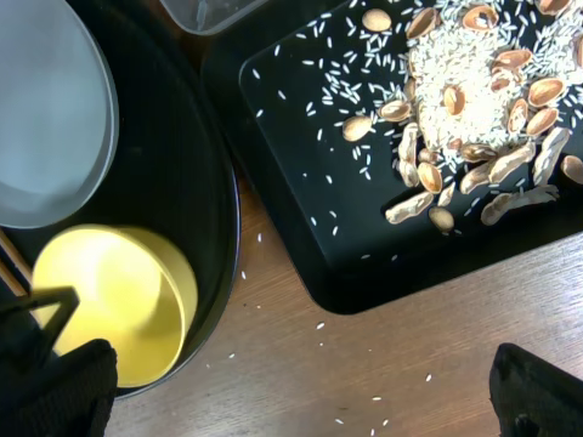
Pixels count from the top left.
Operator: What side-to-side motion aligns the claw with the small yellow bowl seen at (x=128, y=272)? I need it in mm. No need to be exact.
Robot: 142 mm left
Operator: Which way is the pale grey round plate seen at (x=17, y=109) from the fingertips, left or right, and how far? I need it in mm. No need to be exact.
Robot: 219 mm left
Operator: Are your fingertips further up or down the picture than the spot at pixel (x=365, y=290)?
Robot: down
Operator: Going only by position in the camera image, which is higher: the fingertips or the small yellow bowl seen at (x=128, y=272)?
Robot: the small yellow bowl seen at (x=128, y=272)
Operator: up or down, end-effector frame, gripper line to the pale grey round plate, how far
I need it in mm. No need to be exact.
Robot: 22 mm up
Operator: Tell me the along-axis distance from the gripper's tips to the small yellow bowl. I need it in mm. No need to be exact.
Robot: 198 mm
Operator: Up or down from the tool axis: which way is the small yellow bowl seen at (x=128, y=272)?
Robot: down
